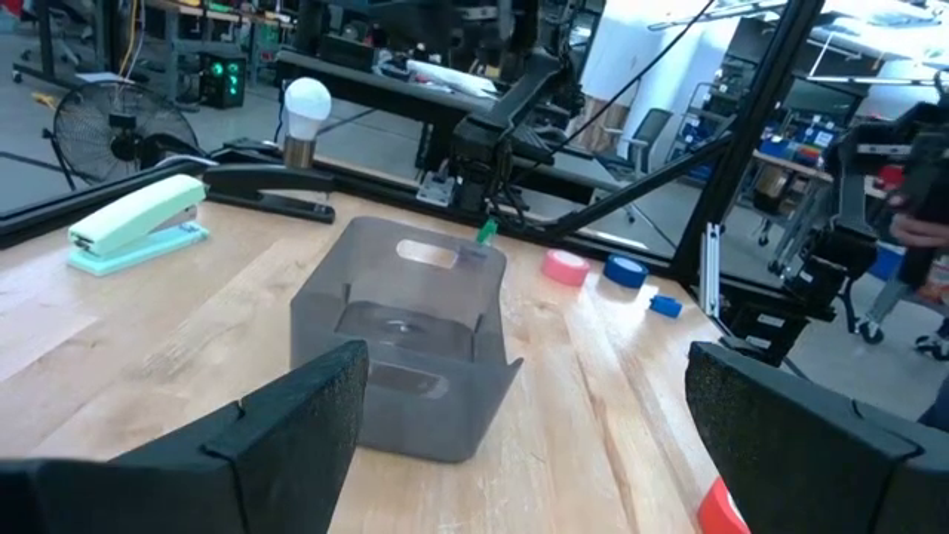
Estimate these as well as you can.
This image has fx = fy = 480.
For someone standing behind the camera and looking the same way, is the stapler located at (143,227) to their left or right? Left.
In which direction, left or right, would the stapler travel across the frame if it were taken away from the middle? Left.
